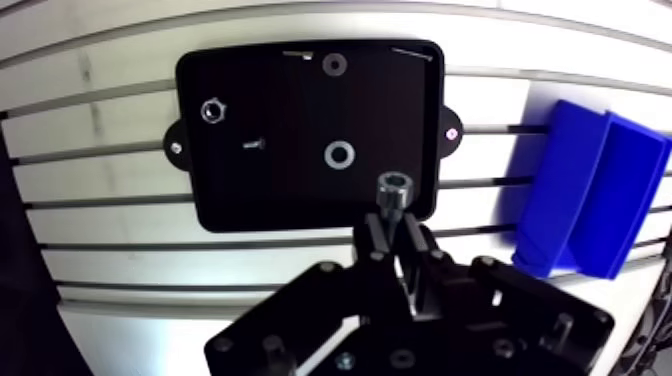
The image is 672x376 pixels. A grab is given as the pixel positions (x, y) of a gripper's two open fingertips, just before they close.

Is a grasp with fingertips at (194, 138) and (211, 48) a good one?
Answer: No

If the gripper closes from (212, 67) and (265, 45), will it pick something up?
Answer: No

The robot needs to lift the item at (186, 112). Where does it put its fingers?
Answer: [[170, 105], [240, 108]]

